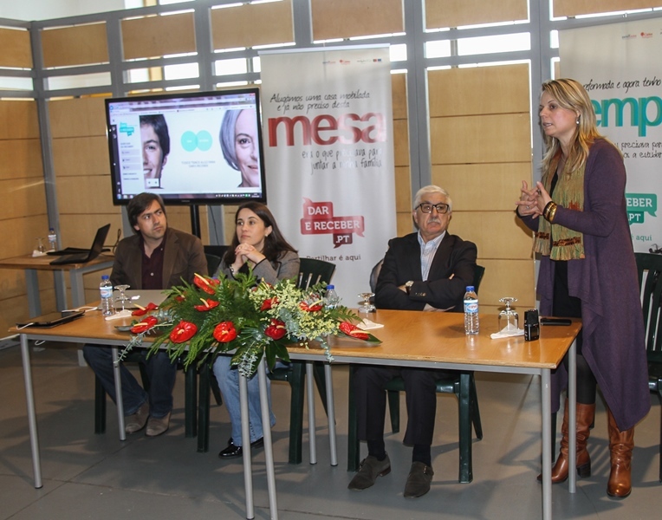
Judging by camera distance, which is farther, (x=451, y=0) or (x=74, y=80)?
(x=74, y=80)

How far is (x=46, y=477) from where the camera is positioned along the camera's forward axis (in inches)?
152

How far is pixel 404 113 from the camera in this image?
5535 millimetres

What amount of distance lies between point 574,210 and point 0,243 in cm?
485

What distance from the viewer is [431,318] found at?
139 inches

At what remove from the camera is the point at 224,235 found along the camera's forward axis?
20.3 feet

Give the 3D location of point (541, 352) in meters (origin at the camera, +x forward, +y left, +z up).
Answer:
(2.84, -0.76, -0.33)

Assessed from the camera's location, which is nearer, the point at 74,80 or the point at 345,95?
the point at 345,95

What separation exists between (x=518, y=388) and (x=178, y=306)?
7.90 feet

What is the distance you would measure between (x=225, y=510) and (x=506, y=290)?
2.77 meters

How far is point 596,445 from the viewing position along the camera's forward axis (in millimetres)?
3861

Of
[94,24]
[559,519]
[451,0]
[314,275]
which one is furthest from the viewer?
[94,24]

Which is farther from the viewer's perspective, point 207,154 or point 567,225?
point 207,154

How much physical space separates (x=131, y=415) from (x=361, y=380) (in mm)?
1616

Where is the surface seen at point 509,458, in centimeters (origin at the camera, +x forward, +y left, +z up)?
(376, -85, -95)

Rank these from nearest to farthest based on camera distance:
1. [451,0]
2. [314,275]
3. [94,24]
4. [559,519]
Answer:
1. [559,519]
2. [314,275]
3. [451,0]
4. [94,24]

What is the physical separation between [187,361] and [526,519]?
1483mm

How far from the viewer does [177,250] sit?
14.9ft

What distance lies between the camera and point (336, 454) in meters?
3.82

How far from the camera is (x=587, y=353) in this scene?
10.6ft

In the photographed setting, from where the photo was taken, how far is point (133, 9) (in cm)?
611

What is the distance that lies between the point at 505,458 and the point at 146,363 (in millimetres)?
1986

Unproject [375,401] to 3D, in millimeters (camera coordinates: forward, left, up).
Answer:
(3531, -200, -635)
